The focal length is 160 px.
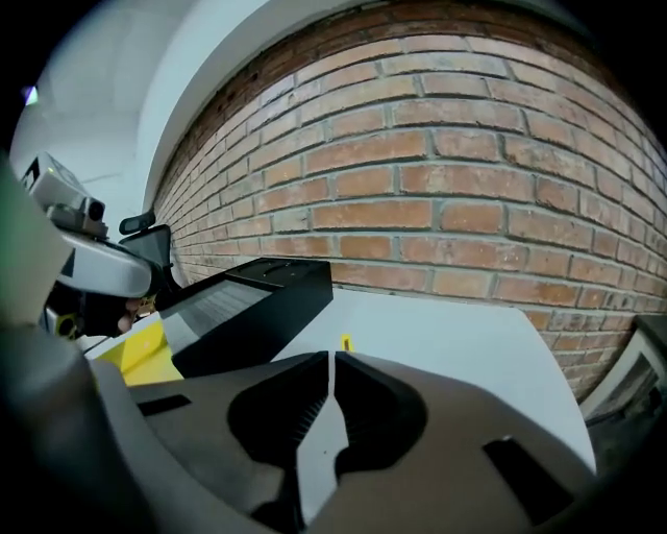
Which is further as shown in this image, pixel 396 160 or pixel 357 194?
pixel 357 194

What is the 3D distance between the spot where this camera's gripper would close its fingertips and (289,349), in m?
0.115

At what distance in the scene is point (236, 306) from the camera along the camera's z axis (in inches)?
7.48

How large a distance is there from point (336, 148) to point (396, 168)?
11.9 cm

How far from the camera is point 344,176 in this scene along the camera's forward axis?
264 millimetres

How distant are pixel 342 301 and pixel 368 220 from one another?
16.0 cm

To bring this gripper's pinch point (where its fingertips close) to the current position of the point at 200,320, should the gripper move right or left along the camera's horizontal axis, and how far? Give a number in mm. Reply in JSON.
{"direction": "left", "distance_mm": 164}

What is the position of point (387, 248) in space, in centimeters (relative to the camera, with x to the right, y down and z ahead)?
(9.6, -4.4, 27.7)

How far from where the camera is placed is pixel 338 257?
328mm

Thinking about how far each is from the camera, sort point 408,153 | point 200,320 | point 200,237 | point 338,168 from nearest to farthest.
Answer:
point 200,320 < point 408,153 < point 338,168 < point 200,237

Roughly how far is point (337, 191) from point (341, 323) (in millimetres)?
239

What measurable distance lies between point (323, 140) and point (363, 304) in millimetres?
326

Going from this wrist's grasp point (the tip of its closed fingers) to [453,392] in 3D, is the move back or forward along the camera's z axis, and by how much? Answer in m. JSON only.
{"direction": "back", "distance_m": 0.064}

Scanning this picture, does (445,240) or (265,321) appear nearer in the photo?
(265,321)

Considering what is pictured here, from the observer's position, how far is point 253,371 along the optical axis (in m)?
0.066

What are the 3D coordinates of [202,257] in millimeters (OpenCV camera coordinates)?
(-671, -81, 664)

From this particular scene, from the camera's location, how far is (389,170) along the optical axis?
0.748 ft

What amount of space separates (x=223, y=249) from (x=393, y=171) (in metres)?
0.615

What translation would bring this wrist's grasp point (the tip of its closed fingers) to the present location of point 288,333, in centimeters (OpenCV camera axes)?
(-5.6, 2.9, 9.5)

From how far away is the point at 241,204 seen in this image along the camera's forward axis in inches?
16.11

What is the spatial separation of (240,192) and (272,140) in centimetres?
18.2

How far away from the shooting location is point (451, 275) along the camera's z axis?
9.40 inches

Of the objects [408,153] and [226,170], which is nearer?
[408,153]

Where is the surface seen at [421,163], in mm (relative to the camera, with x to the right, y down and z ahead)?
(139, -175, 202)

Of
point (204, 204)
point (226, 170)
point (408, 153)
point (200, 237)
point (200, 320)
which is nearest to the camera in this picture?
point (200, 320)

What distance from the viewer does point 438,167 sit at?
0.193 m

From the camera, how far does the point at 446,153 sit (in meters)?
0.179
